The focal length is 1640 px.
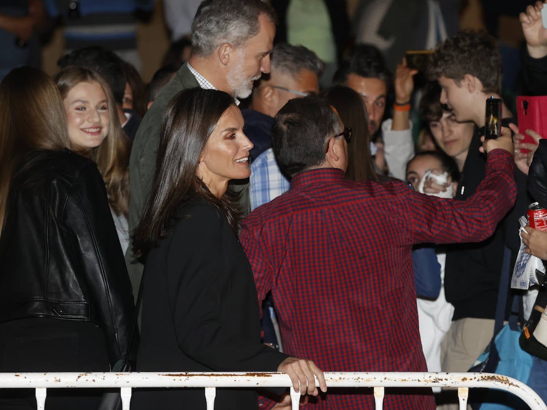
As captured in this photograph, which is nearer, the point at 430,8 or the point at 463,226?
the point at 463,226

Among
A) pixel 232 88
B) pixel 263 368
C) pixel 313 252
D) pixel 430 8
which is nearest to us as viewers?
pixel 263 368

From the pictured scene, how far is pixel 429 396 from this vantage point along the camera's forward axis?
593 cm

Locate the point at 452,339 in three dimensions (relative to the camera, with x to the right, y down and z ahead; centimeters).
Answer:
(85, 64, 784)

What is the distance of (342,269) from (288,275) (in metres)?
0.23

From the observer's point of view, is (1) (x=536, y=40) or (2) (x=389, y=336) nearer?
(2) (x=389, y=336)

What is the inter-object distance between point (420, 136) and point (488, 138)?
3.98 meters

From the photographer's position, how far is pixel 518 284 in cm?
659

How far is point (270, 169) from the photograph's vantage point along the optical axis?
733 cm

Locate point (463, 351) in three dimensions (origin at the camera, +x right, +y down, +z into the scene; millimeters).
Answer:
(881, 677, 7611)

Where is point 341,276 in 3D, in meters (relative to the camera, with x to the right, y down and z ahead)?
(0.24, 0.25, 5.71)

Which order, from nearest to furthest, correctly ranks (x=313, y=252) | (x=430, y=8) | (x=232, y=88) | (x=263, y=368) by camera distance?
(x=263, y=368), (x=313, y=252), (x=232, y=88), (x=430, y=8)

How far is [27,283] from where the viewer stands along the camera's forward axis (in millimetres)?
5972

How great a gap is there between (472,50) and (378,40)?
26.7 ft

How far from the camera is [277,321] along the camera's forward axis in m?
7.67

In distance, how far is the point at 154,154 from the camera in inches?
248

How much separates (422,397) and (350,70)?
445cm

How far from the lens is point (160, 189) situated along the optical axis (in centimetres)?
525

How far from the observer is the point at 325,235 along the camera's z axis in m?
5.73

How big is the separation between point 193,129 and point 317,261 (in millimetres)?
733

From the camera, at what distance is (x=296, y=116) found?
6.04 meters

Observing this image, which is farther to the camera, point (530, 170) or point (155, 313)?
point (530, 170)

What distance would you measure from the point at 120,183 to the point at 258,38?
126cm
